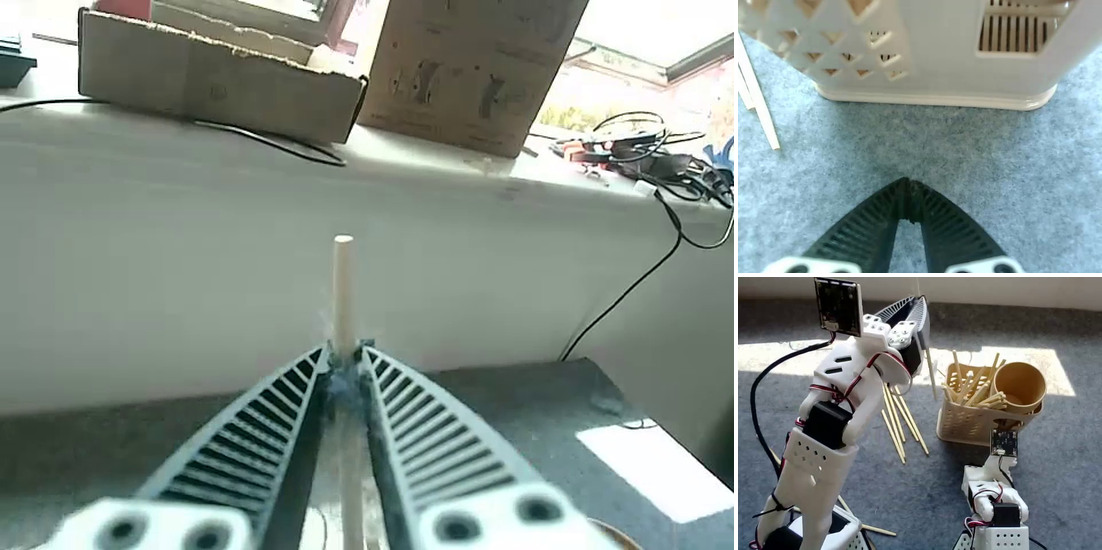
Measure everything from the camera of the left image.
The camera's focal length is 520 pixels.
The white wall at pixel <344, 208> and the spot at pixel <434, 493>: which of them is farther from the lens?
The white wall at pixel <344, 208>
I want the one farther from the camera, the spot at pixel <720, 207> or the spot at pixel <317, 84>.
The spot at pixel <720, 207>
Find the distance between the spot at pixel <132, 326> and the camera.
About 451 mm
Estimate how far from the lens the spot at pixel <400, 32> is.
About 462 mm
